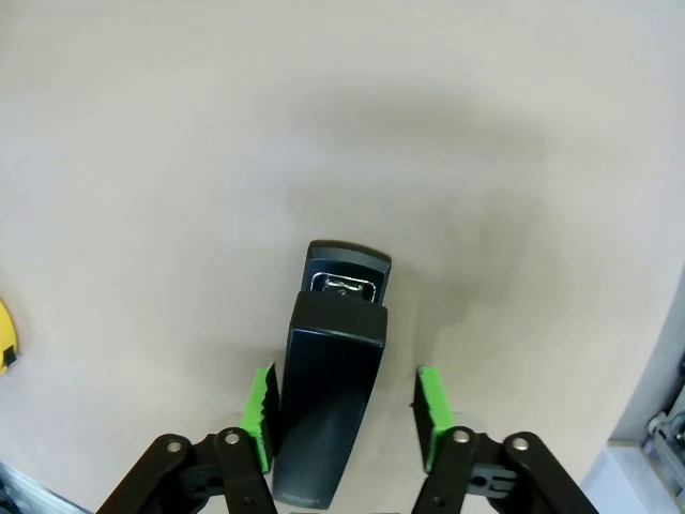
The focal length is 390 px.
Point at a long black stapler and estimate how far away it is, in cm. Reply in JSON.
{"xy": [334, 354], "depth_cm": 10.1}
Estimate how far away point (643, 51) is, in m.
0.12
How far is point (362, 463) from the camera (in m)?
0.19
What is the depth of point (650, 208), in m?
0.14
